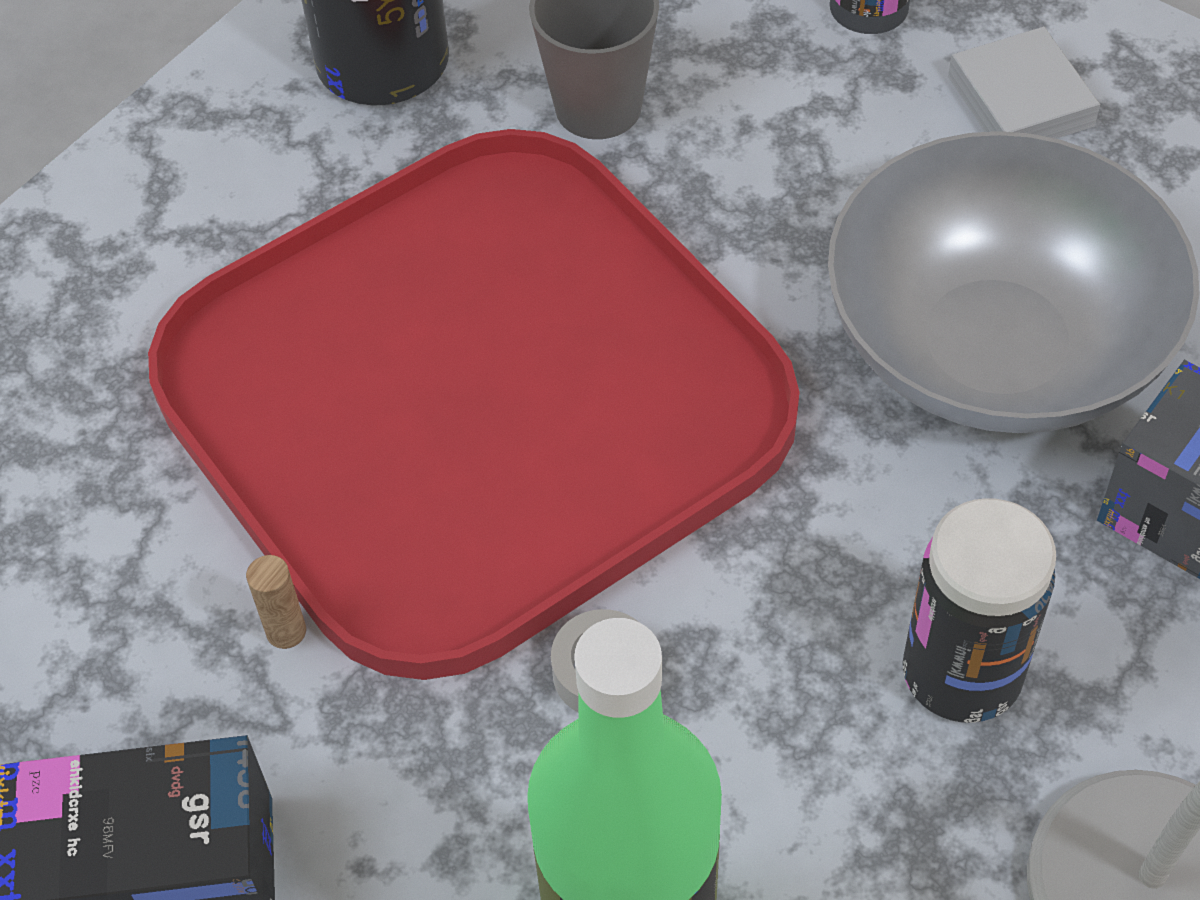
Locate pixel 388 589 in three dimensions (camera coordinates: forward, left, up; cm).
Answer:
(105.4, 11.1, -7.3)

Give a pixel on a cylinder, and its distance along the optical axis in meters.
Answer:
(276, 601), 0.999 meters

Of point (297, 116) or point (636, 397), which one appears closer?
point (636, 397)

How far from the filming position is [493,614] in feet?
3.423

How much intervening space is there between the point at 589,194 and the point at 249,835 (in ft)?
1.525

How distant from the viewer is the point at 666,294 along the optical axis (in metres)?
1.157

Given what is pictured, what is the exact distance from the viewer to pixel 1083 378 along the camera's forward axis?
1.111 metres

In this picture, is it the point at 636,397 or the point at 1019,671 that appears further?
the point at 636,397

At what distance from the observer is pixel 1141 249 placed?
1122 mm

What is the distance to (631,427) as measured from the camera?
110.6cm

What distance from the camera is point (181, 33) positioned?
85.72 inches

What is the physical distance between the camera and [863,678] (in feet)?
3.347

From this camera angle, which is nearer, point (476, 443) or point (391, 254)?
point (476, 443)

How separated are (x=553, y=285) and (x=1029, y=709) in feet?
1.197

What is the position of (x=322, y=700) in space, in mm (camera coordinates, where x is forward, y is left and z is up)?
(1022, 141, -127)

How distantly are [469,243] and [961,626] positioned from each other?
1.339 feet

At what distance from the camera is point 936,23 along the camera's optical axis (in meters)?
1.276

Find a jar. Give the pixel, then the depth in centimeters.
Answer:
[979,609], 91.1 centimeters

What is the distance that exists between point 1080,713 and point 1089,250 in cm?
28.4
